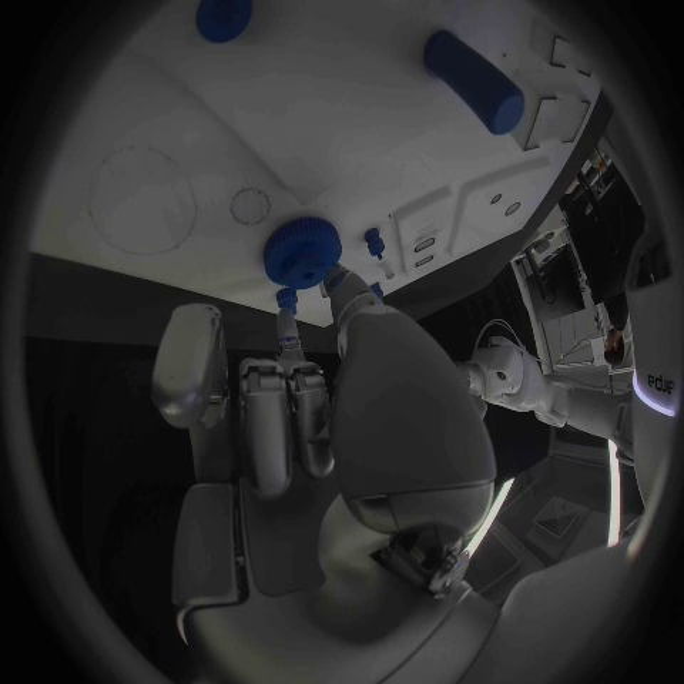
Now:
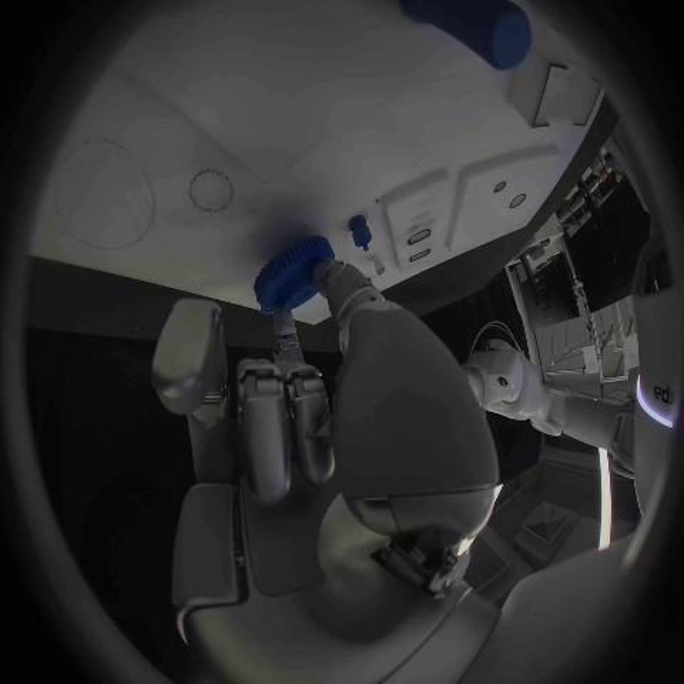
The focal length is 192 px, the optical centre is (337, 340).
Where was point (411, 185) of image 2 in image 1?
[419, 202]
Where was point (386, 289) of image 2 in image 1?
[393, 292]
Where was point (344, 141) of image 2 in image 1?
[366, 169]
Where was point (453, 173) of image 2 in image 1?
[456, 189]
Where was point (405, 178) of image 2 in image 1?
[414, 197]
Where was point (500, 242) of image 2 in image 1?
[498, 245]
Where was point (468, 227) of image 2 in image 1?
[468, 234]
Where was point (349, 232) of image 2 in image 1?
[365, 244]
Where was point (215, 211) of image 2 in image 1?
[252, 224]
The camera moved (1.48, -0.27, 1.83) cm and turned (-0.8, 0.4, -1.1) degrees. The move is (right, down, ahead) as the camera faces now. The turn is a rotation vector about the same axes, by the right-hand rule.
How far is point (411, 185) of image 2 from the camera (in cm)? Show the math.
Match in image 1: (419, 202)
Lens distortion: too large to triangulate
Depth ≈ 10.9 cm
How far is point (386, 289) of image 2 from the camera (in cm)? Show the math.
Match in image 1: (393, 292)
Lens distortion: too large to triangulate
Depth ≈ 29.0 cm
